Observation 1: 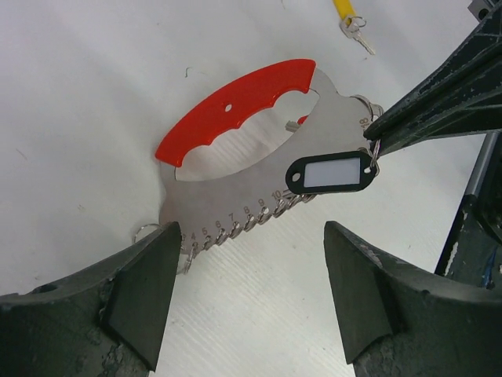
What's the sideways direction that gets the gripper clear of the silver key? left
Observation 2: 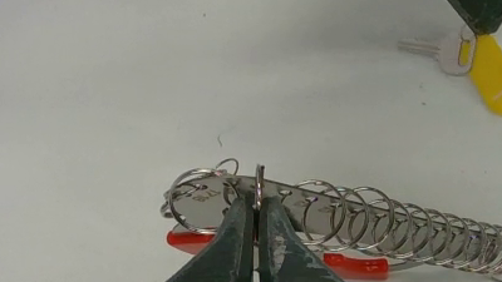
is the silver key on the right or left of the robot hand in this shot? right
